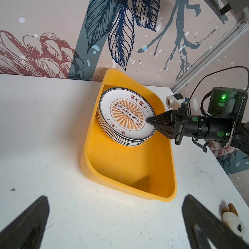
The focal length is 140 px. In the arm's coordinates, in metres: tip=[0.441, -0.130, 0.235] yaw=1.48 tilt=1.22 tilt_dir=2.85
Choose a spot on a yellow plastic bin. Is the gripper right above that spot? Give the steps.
Yellow plastic bin: at (132, 172)
Going straight down, the gripper lands at: (52, 230)
Gap right in the picture ≈ 0.176 m
Gap up in the picture ≈ 0.123 m
Picture right, in the arm's axes = (cos(yaw), sin(yaw)) = (cos(1.48), sin(1.48)) = (0.091, 0.996)
Picture up, in the arm's axes = (-sin(yaw), cos(yaw)) = (-0.996, 0.091)
Move = gap right × picture right + gap up × picture up = 0.176 × (0.091, 0.996) + 0.123 × (-0.996, 0.091) = (-0.106, 0.186) m
Goal = tip + move = (0.441, -0.130) + (-0.106, 0.186) = (0.335, 0.056) m
Length of the move = √((-0.106)² + 0.186²) = 0.214 m
Lined up (within 0.02 m)? 0.214 ≥ 0.02, so no
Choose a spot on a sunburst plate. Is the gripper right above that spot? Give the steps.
Sunburst plate: at (127, 114)
Going straight down, the gripper lands at: (52, 230)
Gap right in the picture ≈ 0.137 m
Gap up in the picture ≈ 0.268 m
Picture right, in the arm's axes = (cos(yaw), sin(yaw)) = (cos(1.48), sin(1.48)) = (0.091, 0.996)
Picture up, in the arm's axes = (-sin(yaw), cos(yaw)) = (-0.996, 0.091)
Move = gap right × picture right + gap up × picture up = 0.137 × (0.091, 0.996) + 0.268 × (-0.996, 0.091) = (-0.254, 0.161) m
Goal = tip + move = (0.441, -0.130) + (-0.254, 0.161) = (0.187, 0.031) m
Length of the move = √((-0.254)² + 0.161²) = 0.301 m
Lined up (within 0.02 m)? 0.301 ≥ 0.02, so no
